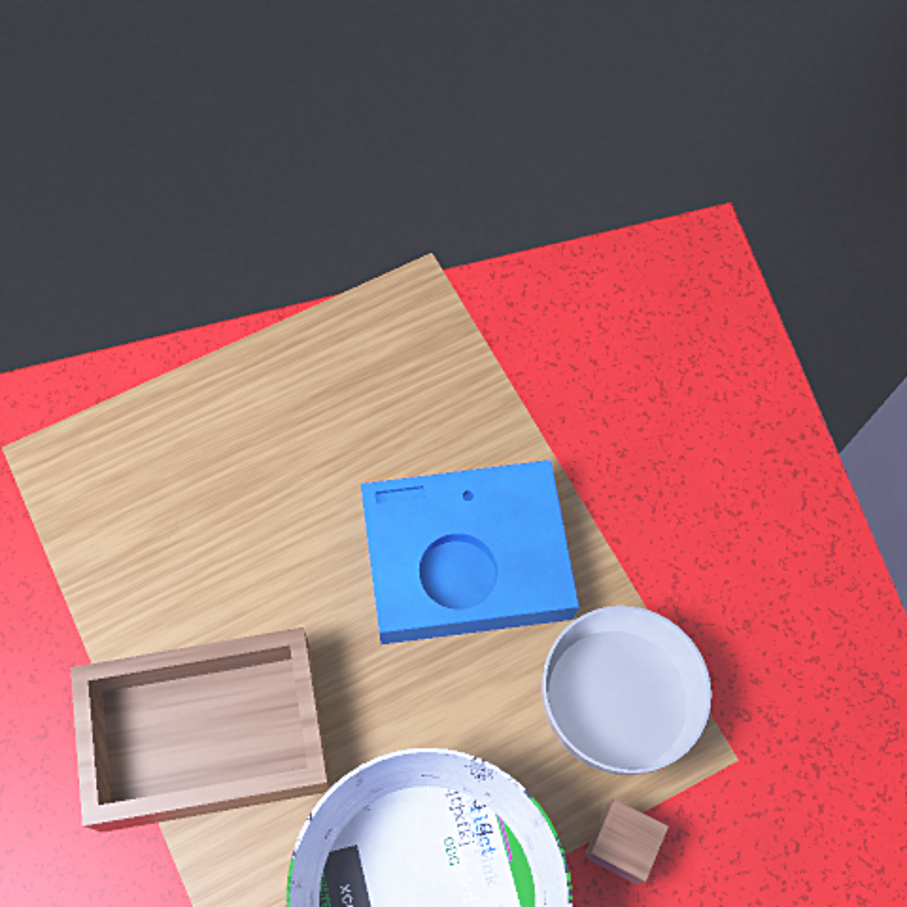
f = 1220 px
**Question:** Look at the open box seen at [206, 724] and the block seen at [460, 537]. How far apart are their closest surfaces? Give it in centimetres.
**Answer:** 3.7

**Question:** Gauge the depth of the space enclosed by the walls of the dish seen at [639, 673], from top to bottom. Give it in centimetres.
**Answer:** 3.0

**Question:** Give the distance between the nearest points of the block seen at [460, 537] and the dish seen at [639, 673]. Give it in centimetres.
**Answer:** 0.6

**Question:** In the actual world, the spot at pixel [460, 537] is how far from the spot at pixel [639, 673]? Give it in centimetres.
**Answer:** 11.7

